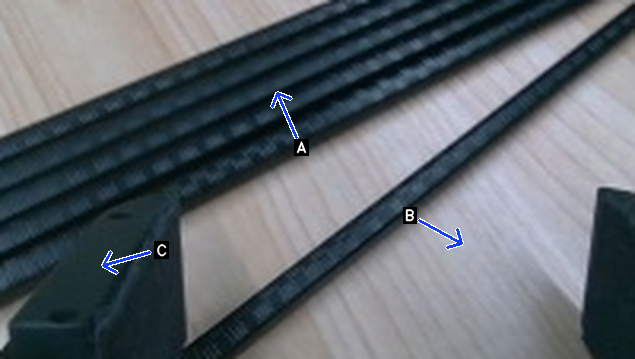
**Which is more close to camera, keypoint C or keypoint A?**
Keypoint C.

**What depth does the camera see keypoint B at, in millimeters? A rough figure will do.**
Roughly 112 mm.

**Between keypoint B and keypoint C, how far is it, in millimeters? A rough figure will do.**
Roughly 61 mm.

